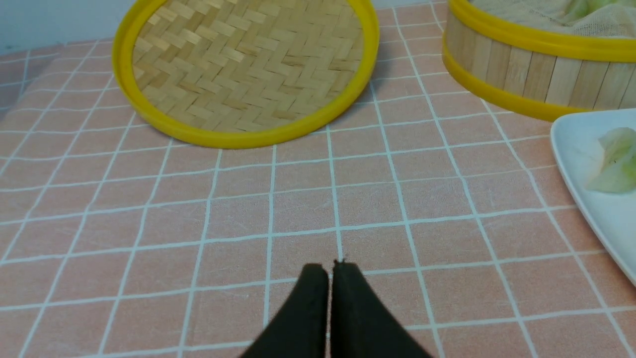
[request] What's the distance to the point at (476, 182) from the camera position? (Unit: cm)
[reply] 33.7 centimetres.
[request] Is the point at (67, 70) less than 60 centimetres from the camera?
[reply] Yep.
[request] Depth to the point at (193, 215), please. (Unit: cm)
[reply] 32.0 centimetres.
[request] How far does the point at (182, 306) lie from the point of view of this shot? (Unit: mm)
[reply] 266 millimetres.
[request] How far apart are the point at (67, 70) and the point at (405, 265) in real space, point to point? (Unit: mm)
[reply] 429 millimetres.
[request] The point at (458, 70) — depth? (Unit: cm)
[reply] 43.6 centimetres.
